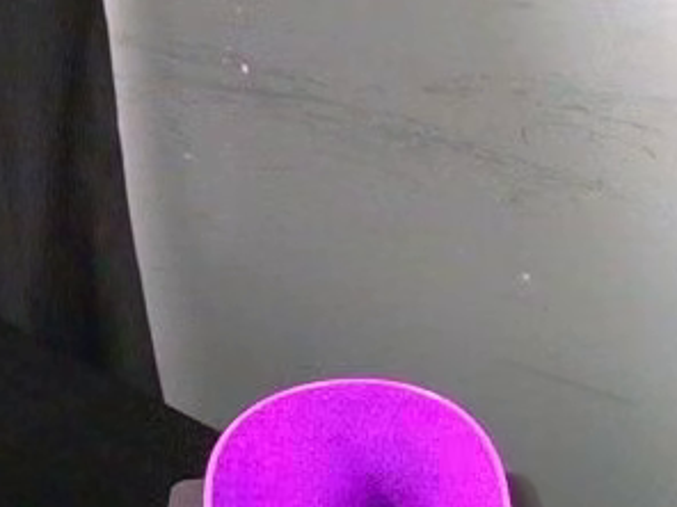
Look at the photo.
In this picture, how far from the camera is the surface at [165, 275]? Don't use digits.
one hundred nine centimetres

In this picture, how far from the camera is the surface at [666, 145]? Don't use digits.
sixty-nine centimetres

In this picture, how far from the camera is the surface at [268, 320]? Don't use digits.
one hundred one centimetres

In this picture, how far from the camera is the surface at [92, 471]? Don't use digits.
sixty centimetres

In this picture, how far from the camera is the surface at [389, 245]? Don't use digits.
eighty-seven centimetres

